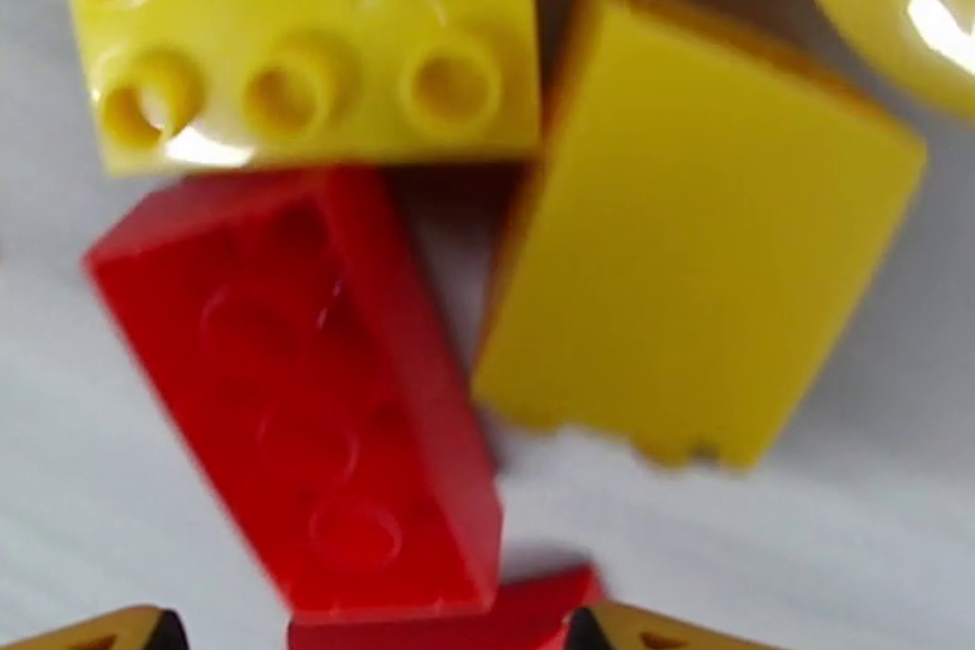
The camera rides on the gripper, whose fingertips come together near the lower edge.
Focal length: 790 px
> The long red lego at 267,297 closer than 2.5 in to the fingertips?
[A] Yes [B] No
[A] Yes
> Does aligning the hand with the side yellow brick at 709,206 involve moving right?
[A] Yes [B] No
[A] Yes
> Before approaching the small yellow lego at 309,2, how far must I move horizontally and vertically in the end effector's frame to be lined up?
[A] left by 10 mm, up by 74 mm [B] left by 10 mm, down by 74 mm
[A] left by 10 mm, up by 74 mm
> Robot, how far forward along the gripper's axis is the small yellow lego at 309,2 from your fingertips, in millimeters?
16 mm.
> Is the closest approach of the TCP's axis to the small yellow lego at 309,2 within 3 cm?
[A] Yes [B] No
[B] No
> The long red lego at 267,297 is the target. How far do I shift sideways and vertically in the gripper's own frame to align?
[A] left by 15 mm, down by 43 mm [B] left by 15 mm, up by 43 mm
[B] left by 15 mm, up by 43 mm
